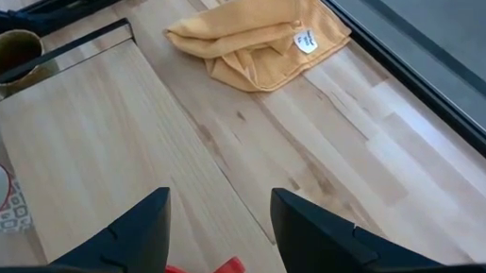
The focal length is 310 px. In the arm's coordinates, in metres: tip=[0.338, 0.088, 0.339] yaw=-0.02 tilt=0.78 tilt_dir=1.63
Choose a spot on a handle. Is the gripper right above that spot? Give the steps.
Handle: pixel (231, 270)
Where the gripper would land: (227, 253)
Error right in the image ~ 0.001 m
Error up in the image ~ -0.019 m
Image right, in the arm's axes = (cos(yaw), sin(yaw)) = (cos(-0.02), sin(-0.02)) = (1.000, -0.020)
Image up, in the arm's axes = (-sin(yaw), cos(yaw)) = (0.020, 1.000)
Move = error right * image right + error up * image up = 0.001 * (1.000, -0.020) + (-0.019) * (0.020, 1.000) = (0.001, -0.019) m
Goal = tip + move = (0.338, 0.088) + (0.001, -0.019) = (0.339, 0.069) m
Length of the move = sqrt(0.001**2 + (-0.019)**2) = 0.019 m
Lined up (within 0.02 m)? 0.019 < 0.02, so yes
